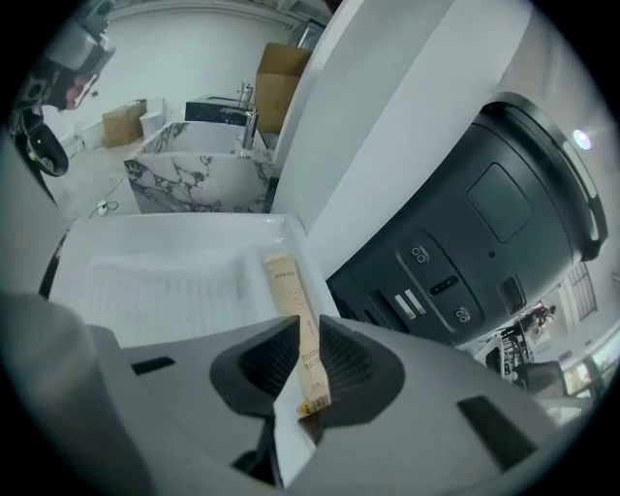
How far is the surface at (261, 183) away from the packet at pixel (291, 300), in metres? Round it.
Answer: 0.42 metres
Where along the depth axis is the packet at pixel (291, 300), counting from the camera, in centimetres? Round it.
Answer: Approximately 20 centimetres.
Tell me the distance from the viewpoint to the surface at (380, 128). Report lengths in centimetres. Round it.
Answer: It's 14 centimetres away.
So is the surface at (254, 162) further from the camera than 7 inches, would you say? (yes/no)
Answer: Yes.
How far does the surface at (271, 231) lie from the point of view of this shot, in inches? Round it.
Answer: Approximately 11 inches.
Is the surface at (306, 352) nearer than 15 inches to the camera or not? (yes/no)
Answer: Yes.
